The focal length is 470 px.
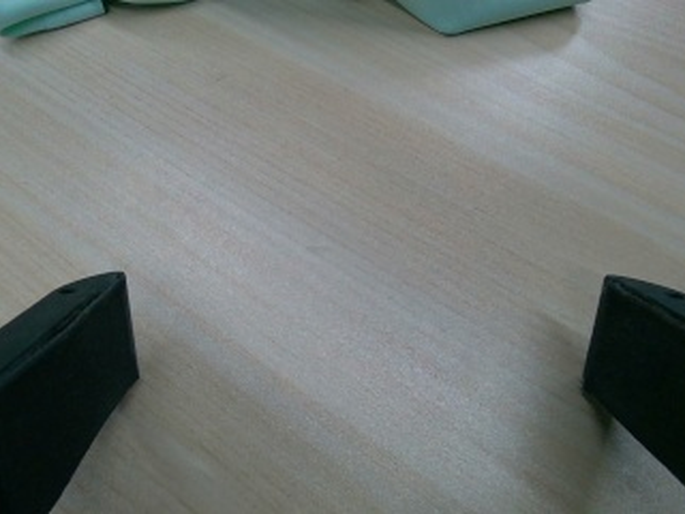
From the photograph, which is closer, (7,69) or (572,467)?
(572,467)

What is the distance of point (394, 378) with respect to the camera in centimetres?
10.1

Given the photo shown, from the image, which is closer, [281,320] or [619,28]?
[281,320]

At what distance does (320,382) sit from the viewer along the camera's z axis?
0.10 meters

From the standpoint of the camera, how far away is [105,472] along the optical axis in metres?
0.09

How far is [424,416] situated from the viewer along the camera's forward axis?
3.85 inches

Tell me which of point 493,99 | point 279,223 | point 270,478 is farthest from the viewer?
point 493,99

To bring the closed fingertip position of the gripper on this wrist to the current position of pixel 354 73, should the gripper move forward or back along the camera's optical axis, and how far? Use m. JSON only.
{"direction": "forward", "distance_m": 0.025}

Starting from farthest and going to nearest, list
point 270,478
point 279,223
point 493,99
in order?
point 493,99 → point 279,223 → point 270,478

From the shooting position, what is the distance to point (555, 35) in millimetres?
148

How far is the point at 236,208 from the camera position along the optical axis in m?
0.12

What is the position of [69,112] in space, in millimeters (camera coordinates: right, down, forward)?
(-77, -41, 126)

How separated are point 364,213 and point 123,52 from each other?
9.1 cm

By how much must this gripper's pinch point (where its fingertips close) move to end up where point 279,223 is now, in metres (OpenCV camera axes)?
(-0.018, -0.015, 0.002)

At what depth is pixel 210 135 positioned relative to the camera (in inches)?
4.94

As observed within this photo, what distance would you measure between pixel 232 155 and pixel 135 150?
2.6cm

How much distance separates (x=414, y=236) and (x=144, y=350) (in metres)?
0.07

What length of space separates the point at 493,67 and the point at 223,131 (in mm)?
82

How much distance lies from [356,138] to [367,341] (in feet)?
0.18

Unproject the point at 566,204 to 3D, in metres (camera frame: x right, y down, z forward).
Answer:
(0.057, -0.013, 0.122)

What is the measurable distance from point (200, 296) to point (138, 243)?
0.85 inches

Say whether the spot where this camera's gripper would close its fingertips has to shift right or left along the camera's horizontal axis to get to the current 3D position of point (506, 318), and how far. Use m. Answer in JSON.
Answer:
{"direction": "right", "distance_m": 0.035}

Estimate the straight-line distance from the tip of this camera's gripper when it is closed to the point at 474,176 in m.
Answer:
0.04

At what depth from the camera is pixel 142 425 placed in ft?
0.31

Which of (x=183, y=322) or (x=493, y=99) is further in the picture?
(x=493, y=99)

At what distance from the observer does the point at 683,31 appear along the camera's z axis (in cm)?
15.1

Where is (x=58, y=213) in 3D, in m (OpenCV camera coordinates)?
(-0.072, -0.011, 0.113)
